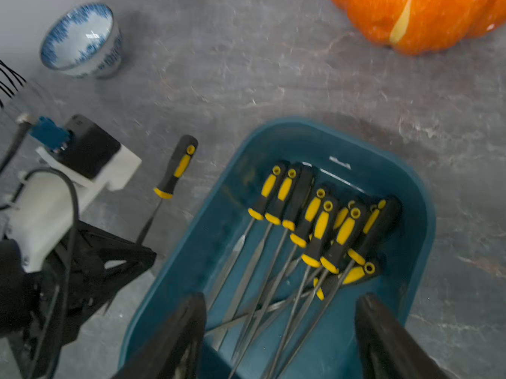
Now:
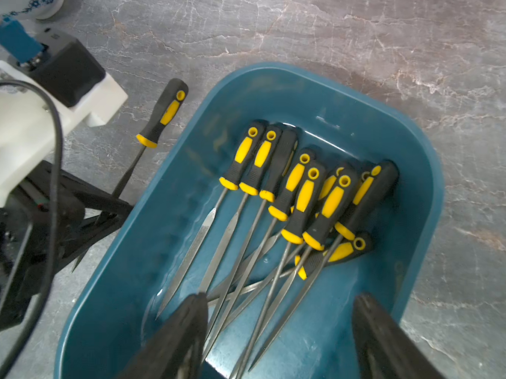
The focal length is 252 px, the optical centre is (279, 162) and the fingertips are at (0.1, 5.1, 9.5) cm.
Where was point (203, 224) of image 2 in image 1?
[233, 249]
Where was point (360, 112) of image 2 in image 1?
[366, 156]
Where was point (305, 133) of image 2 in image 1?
[321, 172]
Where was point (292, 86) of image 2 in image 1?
[308, 133]
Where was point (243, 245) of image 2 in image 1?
[269, 267]
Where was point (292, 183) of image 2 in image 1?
[310, 214]
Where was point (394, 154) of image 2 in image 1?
[397, 191]
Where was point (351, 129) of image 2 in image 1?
[359, 169]
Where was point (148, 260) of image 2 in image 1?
[188, 281]
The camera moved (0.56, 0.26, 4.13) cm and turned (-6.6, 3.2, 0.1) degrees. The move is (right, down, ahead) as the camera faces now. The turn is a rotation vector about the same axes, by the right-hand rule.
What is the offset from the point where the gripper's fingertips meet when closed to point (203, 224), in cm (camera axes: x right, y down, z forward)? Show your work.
Match in image 1: (233, 249)
Lens distortion: small
With the camera's turn undone = (233, 249) rotated by (6.6, -3.2, -0.1) degrees = (220, 219)
Shift in x = 220 - 203 = 17 px
Pixels from centre = 220 - 279 = -59 px
Depth = (focal length * move right - pixels from centre * move ahead) / shift = (252 * 0.56 - (-59) * 4.13) / 17 = (141.12 - (-243.67)) / 17 = 384.79 / 17 = 22.6 cm
Right of the camera ~ -6.8 cm
Down from the camera ~ 5.2 cm
Offset = (right, down, depth) - fingertips = (-6.8, 5.2, 22.6) - (0.1, 5.1, 9.5) = (-6.9, 0.1, 13.1) cm
If I closed now, would that point be between the fingertips? no
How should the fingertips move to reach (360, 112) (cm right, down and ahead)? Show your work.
Match in image 1: (366, 156)
Lens distortion: small, but non-square pixels can throw off triangulation
Depth by eye ~ 17.4 cm
Right of the camera ~ 5.6 cm
Down from the camera ~ -3.2 cm
Offset = (right, down, depth) - fingertips = (5.6, -3.2, 17.4) - (0.1, 5.1, 9.5) = (5.5, -8.3, 7.9) cm
If I closed now, would that point be between the fingertips? no
